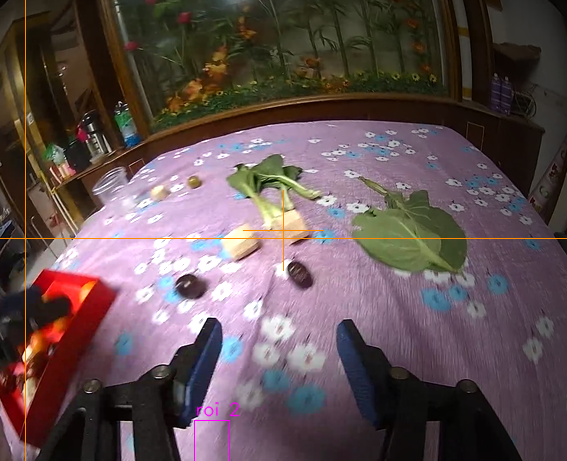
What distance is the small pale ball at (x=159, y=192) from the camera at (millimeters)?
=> 426
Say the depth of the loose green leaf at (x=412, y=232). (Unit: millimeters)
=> 224
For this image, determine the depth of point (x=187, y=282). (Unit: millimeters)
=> 222
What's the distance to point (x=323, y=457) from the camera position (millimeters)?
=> 103
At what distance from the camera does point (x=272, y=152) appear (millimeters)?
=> 496
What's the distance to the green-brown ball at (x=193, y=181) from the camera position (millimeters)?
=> 431
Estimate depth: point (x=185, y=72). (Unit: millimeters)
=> 1114
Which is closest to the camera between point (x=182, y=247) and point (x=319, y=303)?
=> point (x=319, y=303)
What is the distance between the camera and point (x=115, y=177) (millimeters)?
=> 394
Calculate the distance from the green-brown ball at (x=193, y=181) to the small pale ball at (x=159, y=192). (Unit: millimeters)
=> 72
